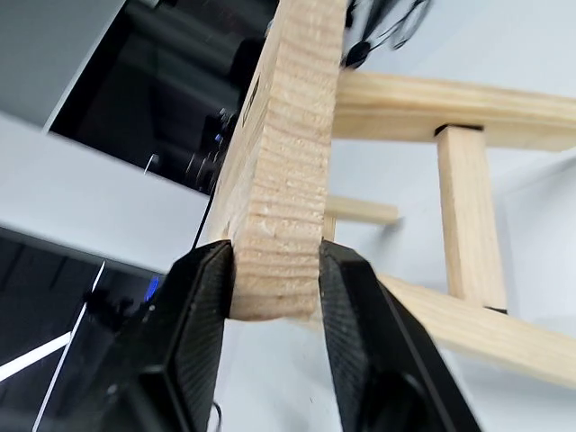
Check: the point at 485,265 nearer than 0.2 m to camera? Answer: yes
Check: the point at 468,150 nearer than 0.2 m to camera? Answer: yes
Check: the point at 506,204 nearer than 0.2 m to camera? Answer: no
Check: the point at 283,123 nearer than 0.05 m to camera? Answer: no
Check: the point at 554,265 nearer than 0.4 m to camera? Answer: yes
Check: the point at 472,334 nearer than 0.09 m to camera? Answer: no
